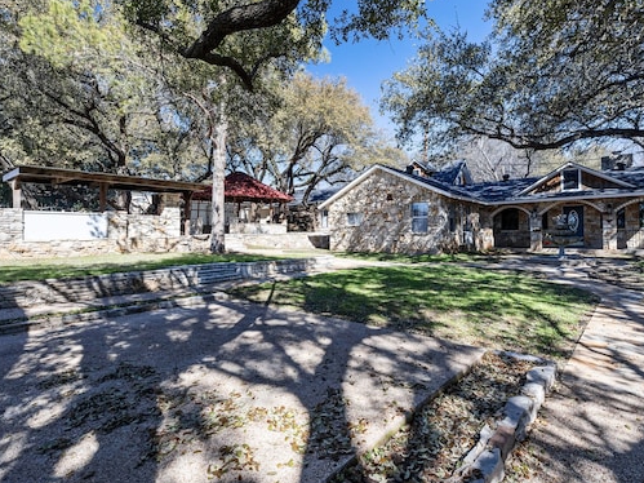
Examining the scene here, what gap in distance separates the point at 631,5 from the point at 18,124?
79.2 feet

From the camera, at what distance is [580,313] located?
6.14m

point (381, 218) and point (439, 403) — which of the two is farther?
point (381, 218)

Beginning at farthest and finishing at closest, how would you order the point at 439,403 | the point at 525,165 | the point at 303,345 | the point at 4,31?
the point at 525,165 → the point at 4,31 → the point at 303,345 → the point at 439,403

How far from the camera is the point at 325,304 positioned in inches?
275

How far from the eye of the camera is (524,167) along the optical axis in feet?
126

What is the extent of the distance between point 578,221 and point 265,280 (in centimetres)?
1855

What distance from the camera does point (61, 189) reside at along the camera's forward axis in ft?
80.6

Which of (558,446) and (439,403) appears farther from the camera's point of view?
(439,403)

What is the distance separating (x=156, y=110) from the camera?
66.3 ft

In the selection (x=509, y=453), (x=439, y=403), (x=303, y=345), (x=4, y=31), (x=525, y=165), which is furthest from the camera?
(x=525, y=165)

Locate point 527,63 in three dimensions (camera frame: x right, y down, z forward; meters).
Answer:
(4.57, -3.94, 7.65)

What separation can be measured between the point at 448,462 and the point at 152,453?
1.97m

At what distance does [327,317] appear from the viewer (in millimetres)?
6071

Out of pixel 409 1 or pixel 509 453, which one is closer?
pixel 509 453

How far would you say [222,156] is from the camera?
15.7m

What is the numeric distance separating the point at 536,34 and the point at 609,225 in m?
14.9

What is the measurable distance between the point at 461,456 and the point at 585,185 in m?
20.5

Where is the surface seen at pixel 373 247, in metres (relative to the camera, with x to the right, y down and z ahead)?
(2.94, 0.32, 19.94)

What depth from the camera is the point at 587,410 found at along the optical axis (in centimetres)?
302

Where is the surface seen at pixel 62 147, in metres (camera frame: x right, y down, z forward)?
(-13.07, -4.76, 19.26)

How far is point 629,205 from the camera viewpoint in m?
17.4

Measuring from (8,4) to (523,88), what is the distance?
1867cm
